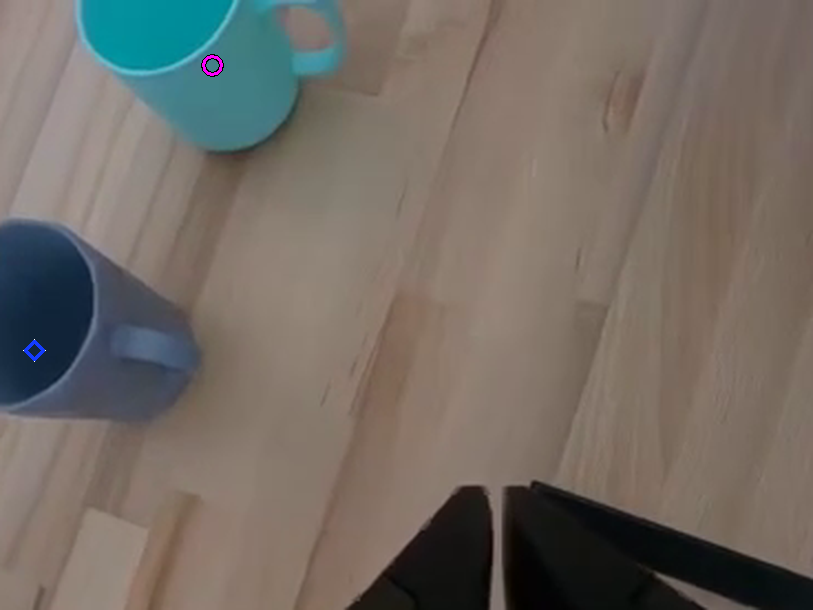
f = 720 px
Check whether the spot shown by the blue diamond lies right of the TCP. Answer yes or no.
no
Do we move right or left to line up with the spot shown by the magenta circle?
left
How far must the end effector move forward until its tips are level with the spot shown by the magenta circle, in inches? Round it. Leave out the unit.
11
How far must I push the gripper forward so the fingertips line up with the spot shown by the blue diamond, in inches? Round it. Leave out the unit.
10
